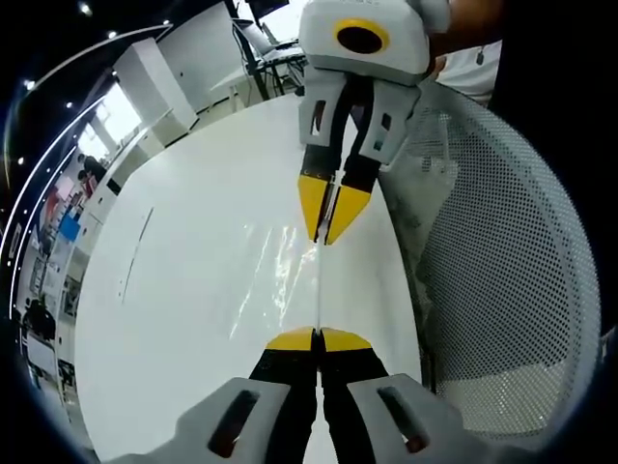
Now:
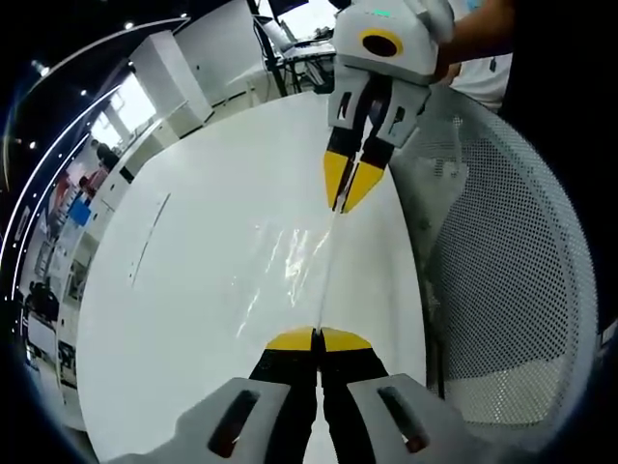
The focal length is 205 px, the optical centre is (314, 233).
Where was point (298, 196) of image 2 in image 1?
[282, 201]
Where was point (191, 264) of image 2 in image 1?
[179, 276]
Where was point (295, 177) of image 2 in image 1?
[278, 182]
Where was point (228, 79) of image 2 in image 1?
[211, 85]
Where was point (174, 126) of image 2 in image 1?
[159, 135]
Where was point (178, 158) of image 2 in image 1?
[163, 168]
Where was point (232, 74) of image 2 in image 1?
[215, 80]
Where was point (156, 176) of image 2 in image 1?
[142, 187]
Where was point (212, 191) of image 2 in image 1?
[197, 201]
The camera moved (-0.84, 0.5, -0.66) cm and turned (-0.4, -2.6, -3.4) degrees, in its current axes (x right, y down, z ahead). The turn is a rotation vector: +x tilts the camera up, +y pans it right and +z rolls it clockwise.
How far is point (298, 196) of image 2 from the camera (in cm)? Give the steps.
Same point in image 1: (282, 201)
Lens distortion: small
Without the rotation = (282, 201) rotated by (0.4, 2.6, 3.4) degrees = (293, 198)
Shift in x = 293 - 298 = -5 px, too small to triangulate
Depth ≈ 33.7 cm
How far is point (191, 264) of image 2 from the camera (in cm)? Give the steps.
Same point in image 1: (179, 276)
Lens distortion: too large to triangulate
Depth ≈ 32.0 cm
